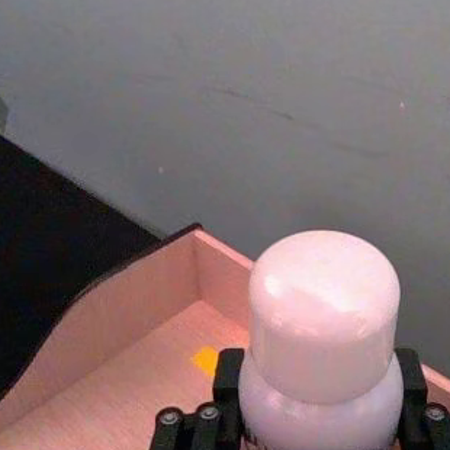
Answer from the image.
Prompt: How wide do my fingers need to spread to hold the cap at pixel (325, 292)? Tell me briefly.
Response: Roughly 1.2 inches.

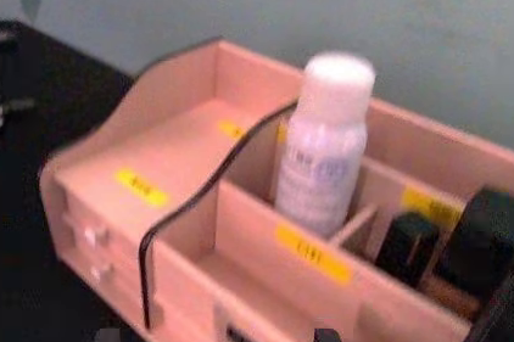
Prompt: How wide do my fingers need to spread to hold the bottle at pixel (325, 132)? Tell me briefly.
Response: Roughly 1.6 inches.

